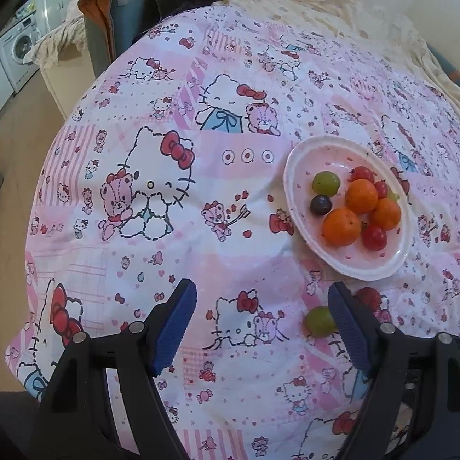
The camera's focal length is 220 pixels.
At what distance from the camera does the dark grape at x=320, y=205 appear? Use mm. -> 240 mm
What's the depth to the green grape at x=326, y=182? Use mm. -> 246 mm
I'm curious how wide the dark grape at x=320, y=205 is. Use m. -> 0.03 m
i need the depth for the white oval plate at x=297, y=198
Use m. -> 0.24 m
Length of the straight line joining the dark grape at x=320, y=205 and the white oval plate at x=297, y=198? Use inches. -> 1 in
